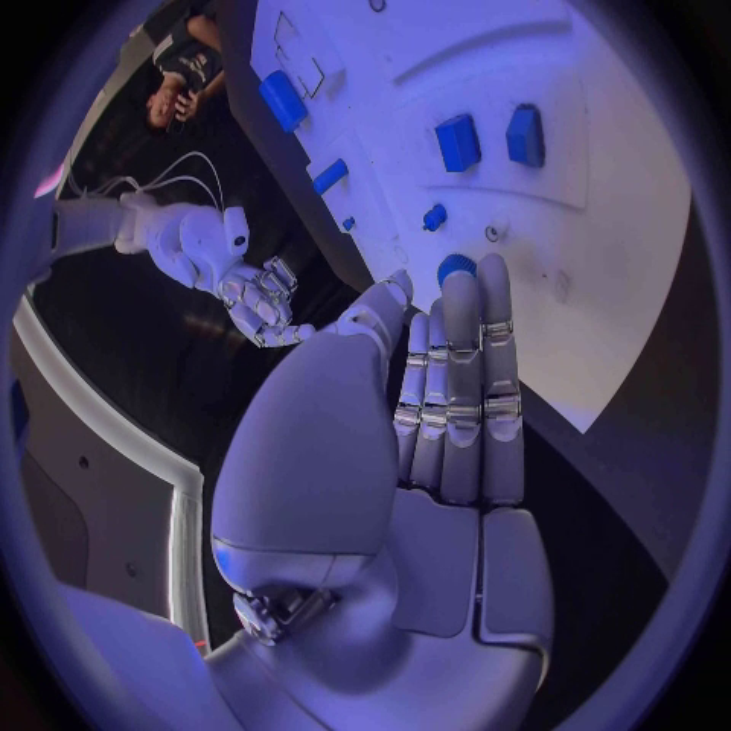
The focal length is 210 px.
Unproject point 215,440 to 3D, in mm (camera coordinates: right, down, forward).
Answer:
(-1151, 448, 1279)

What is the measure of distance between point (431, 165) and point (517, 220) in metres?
0.06

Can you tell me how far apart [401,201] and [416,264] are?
0.07m

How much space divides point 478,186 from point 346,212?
214 mm

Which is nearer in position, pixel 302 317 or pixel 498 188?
pixel 498 188

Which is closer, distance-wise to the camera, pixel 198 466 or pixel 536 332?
pixel 536 332

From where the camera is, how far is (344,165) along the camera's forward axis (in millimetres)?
179

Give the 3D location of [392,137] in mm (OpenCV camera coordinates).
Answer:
(19, -146, 125)

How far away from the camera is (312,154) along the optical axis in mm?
233

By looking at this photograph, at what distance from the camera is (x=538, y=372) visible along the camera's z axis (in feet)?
0.52

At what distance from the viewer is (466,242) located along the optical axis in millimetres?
143

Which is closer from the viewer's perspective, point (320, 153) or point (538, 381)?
point (538, 381)

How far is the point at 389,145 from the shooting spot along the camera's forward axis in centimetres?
13.4

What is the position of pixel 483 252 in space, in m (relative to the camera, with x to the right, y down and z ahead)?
(0.088, -0.070, 0.135)

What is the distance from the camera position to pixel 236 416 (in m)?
1.25

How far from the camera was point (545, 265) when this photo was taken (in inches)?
3.71

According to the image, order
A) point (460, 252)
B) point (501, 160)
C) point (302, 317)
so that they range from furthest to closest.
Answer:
point (302, 317)
point (460, 252)
point (501, 160)

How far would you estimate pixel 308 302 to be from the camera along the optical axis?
112.3 centimetres

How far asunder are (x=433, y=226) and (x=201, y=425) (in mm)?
1665

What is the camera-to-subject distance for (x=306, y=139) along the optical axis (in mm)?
213

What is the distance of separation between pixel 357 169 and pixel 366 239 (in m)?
0.11

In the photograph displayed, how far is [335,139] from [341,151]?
0.01 metres

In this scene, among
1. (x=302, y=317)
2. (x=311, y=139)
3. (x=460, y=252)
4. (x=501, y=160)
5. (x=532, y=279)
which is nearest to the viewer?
(x=501, y=160)
